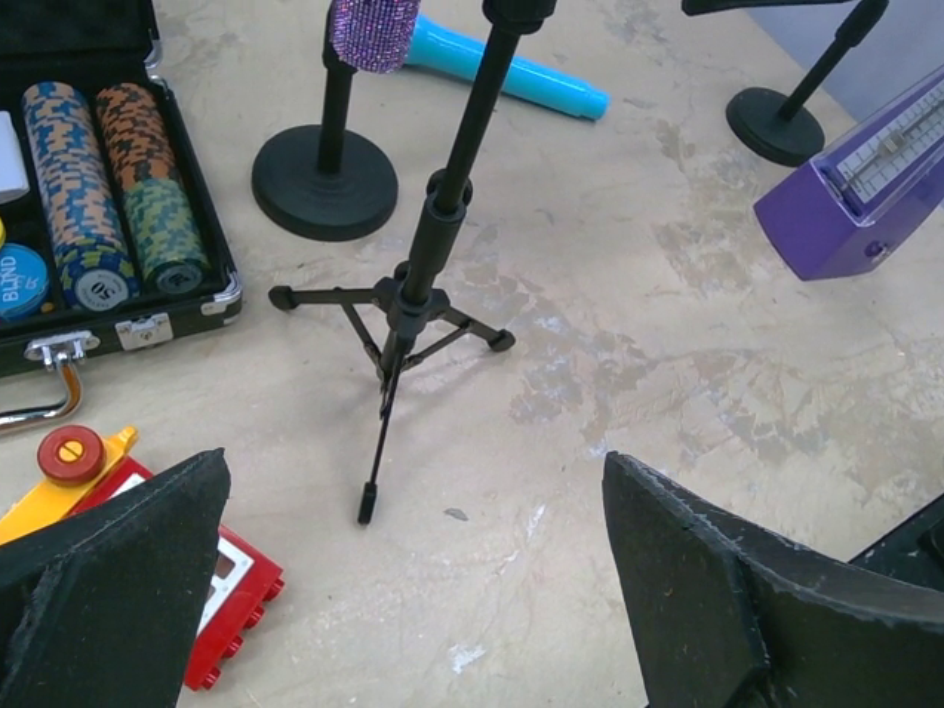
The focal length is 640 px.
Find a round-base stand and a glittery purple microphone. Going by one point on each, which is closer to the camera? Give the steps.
Round-base stand: pixel (328, 208), depth ≈ 46.3 cm
Glittery purple microphone: pixel (372, 27), depth ≈ 28.3 cm
Comparison: 28.3 < 46.3
Answer: glittery purple microphone
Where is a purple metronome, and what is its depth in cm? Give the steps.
Position in the image: (839, 215)
Edges: (875, 114), (941, 200)
Size in the image = √((941 − 875)² + (200 − 114)²) = 108 px
Physical size ≈ 9.2 cm
Depth = focal length × physical size / size in the image = 640 × 9.2 / 108 = 54.5 cm
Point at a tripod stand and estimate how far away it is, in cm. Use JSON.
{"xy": [402, 294], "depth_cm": 33.1}
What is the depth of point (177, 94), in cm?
50.3
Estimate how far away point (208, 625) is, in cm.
29.2
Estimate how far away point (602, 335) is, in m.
0.482
